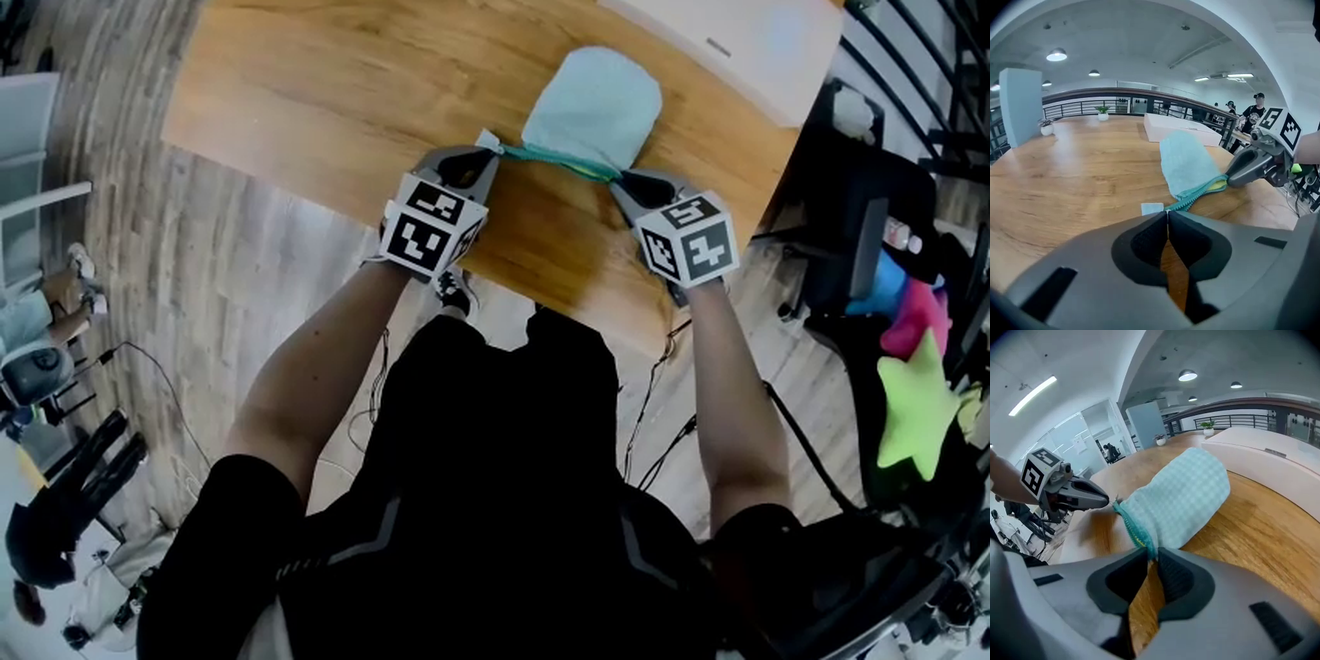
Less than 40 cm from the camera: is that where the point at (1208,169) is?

yes

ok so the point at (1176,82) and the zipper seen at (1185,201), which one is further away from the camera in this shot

the point at (1176,82)

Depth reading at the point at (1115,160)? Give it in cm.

21.9 cm

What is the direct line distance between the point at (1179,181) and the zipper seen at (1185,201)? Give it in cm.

3.8 cm

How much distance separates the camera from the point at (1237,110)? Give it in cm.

343.9 cm

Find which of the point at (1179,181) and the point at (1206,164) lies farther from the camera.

the point at (1206,164)

